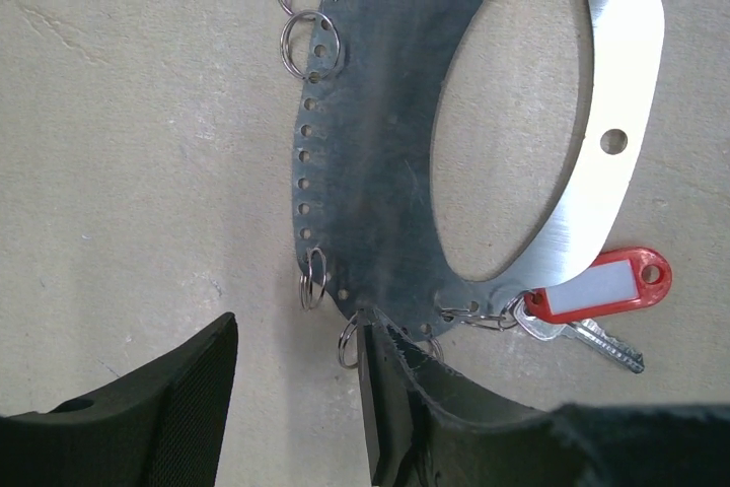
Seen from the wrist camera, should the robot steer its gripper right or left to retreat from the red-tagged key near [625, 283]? left
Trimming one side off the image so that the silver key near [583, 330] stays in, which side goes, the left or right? left
